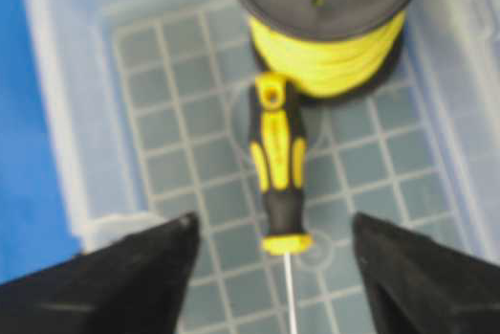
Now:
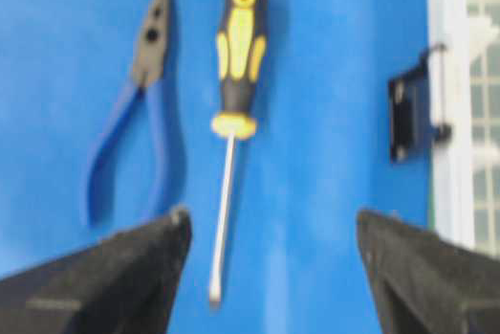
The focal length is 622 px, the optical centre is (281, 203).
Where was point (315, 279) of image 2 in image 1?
out of view
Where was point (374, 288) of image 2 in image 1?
on the gripper
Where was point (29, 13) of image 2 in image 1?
out of view
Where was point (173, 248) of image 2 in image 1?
on the gripper
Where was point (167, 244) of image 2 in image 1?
on the gripper
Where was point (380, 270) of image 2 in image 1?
on the gripper
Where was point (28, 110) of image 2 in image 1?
out of view
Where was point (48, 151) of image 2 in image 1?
out of view
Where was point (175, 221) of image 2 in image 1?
on the gripper
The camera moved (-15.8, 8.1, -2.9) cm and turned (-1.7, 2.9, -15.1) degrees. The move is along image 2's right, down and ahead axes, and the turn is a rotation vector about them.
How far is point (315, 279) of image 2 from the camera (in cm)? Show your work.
Match in image 1: out of view, so can't triangulate
Estimated depth ≈ 33.0 cm
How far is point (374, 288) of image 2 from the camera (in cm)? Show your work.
Match in image 1: it moves with the camera, so can't triangulate
Estimated depth ≈ 14.3 cm
